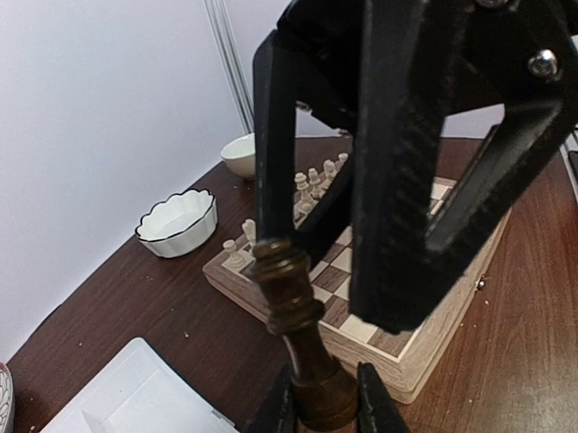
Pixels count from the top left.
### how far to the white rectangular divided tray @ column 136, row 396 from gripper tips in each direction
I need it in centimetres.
19 cm to the left, 20 cm down and 10 cm forward

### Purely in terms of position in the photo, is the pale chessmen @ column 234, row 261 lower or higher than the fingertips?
higher

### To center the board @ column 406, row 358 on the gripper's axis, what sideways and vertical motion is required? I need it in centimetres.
6 cm to the right and 12 cm down

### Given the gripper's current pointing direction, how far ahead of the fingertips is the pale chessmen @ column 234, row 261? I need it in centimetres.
25 cm

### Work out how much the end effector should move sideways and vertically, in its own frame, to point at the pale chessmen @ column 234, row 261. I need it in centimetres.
11 cm to the left and 13 cm down

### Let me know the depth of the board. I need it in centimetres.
24 cm

